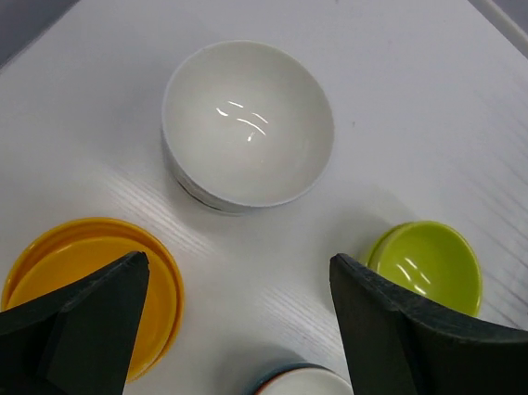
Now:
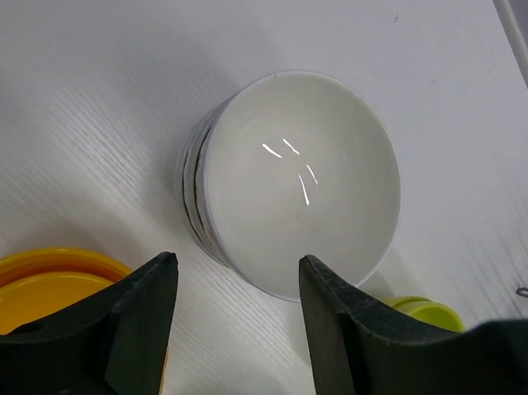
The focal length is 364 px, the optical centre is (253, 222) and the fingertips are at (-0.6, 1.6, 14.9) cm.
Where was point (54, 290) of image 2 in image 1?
[83, 255]
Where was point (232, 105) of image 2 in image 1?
[173, 80]
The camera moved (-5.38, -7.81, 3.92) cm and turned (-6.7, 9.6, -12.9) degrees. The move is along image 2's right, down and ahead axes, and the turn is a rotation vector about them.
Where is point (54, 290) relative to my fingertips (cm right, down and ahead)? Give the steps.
In image 1: (83, 255)
Lens distortion: small
Without the rotation = (83, 255) rotated by (6.7, -9.6, 12.9) degrees = (3, 164)
Disparity in y = 164 − 290 = -126 px
Pixels from centre = 164 − 222 = -58 px
Depth = (focal length × move down − pixels from centre × move ahead) / disparity = (364 × (-7.81) − (-58) × 3.92) / (-126) = (-2842.84 − (-227.36)) / (-126) = -2615.48 / (-126) = 20.8 cm
Right of the camera = (x − centre x) × depth / focal length = (54 − 253) × 20.8 / 364 = -11.4 cm
Down from the camera = (y − centre y) × depth / focal length = (290 − 222) × 20.8 / 364 = 3.9 cm
From the fingertips = (right, down, depth) − fingertips = (-11.4, 3.9, 20.8) − (-0.6, 1.6, 14.9) = (-10.8, 2.3, 5.9) cm
Between the fingers? no
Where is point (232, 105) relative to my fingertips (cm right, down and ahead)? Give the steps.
In image 1: (173, 80)
Lens distortion: small
Without the rotation = (173, 80) rotated by (6.7, -9.6, 12.9) degrees = (143, -3)
Disparity in y = -3 − 105 = -108 px
Pixels from centre = -3 − 222 = -225 px
Depth = (focal length × move down − pixels from centre × move ahead) / disparity = (364 × (-7.81) − (-225) × 3.92) / (-108) = (-2842.84 − (-882)) / (-108) = -1960.84 / (-108) = 18.2 cm
Right of the camera = (x − centre x) × depth / focal length = (232 − 253) × 18.2 / 364 = -1.1 cm
Down from the camera = (y − centre y) × depth / focal length = (105 − 222) × 18.2 / 364 = -5.9 cm
From the fingertips = (right, down, depth) − fingertips = (-1.1, -5.9, 18.2) − (-0.6, 1.6, 14.9) = (-0.5, -7.5, 3.3) cm
Between the fingers? no
